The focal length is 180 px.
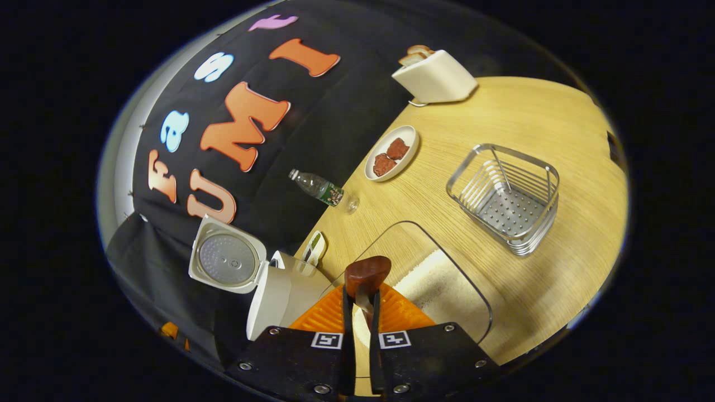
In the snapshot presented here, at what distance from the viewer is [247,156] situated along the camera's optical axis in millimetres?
614

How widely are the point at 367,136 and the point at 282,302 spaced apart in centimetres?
70.0

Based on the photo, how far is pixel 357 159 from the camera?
745 mm

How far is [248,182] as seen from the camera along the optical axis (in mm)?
673

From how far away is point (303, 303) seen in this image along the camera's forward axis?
10.13 inches

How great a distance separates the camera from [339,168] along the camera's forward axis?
0.746 metres

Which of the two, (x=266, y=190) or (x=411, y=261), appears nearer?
(x=411, y=261)

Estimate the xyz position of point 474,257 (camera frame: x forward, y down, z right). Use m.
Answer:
(0.193, 0.079, 0.152)

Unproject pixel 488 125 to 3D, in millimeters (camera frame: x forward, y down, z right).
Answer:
(252, -173, 252)

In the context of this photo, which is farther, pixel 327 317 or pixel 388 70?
pixel 388 70

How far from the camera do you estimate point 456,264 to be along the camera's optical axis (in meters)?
0.206

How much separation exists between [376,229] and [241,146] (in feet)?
2.087

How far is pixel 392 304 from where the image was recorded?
0.328 feet

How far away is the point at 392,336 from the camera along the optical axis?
0.201 feet

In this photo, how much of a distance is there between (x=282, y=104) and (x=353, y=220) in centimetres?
55.8

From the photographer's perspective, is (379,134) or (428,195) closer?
(428,195)

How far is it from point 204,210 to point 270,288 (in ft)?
2.561

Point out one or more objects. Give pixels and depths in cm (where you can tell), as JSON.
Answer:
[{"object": "dark brown wooden spoon", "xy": [366, 273], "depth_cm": 10.3}, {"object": "light wood table", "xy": [525, 117]}]
